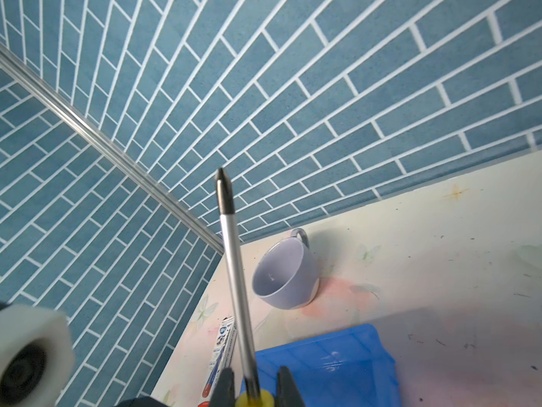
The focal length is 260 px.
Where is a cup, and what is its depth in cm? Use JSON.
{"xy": [280, 289], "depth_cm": 41.3}
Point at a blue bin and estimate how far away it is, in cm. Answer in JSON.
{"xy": [342, 364], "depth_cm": 34.5}
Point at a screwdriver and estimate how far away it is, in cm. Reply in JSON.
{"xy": [255, 402], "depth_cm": 7.4}
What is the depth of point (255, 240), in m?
0.808
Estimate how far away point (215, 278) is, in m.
0.820
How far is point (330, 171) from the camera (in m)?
0.530
